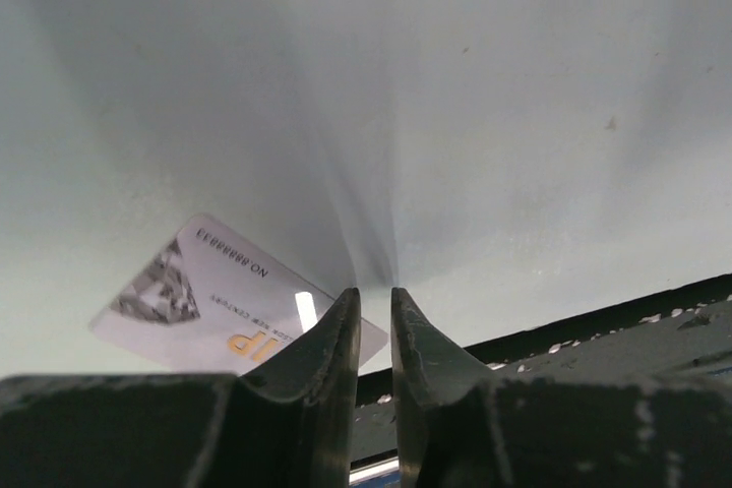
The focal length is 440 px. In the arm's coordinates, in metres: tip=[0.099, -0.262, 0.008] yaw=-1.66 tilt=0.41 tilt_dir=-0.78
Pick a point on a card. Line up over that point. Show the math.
Card: at (215, 307)
Where the gripper would land: (369, 289)
Offset right in the image ≈ -0.051 m
Offset up in the image ≈ 0.004 m
Image right, in the arm's axes = (cos(yaw), sin(yaw)) = (cos(-1.66), sin(-1.66)) = (-0.089, -0.996)
Image up, in the arm's axes = (-sin(yaw), cos(yaw)) = (0.996, -0.089)
Move = offset right · image right + offset up · image up = -0.051 · (-0.089, -0.996) + 0.004 · (0.996, -0.089) = (0.009, 0.050) m
Target = tip + move = (0.099, -0.262) + (0.009, 0.050) = (0.108, -0.212) m
Distance to move = √(0.009² + 0.050²) = 0.051 m
Already lined up (within 0.02 m)? 0.051 ≥ 0.02, so no
